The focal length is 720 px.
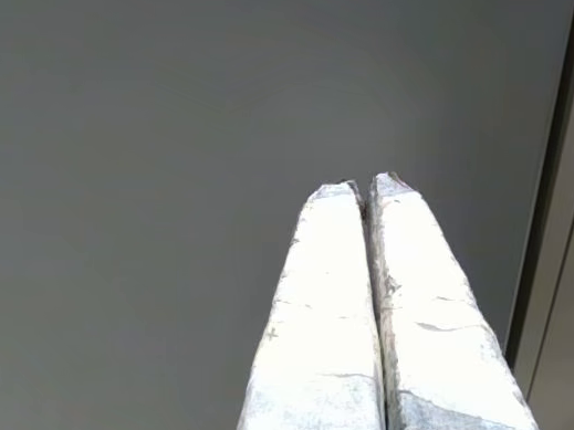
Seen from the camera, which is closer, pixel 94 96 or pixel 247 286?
pixel 94 96

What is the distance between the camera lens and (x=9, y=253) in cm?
51.1

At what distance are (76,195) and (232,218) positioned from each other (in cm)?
10.1

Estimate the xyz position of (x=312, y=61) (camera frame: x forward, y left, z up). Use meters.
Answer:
(0.374, -0.013, 0.079)

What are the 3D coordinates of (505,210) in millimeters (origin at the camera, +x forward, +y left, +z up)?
(433, -132, 2)

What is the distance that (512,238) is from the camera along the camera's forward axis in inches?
17.61

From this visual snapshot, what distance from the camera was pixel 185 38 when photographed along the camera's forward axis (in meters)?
0.373

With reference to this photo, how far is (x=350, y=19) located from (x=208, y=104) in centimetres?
9.3

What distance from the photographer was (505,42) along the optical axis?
354 mm

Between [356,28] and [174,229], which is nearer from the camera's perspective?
[356,28]

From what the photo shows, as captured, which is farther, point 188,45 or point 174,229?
point 174,229

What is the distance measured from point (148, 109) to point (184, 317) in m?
0.193

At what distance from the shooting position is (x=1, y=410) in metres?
0.682

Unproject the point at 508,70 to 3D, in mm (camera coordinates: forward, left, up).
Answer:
(365, -112, 73)

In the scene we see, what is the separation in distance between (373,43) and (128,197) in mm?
187

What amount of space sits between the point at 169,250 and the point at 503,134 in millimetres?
230

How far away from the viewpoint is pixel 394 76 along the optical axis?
37.5 centimetres

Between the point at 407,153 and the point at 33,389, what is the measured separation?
42.8cm

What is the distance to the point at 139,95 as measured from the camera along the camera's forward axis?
1.319ft

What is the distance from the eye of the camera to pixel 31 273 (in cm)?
52.5

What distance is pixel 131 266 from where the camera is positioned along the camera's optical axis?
1.664 ft
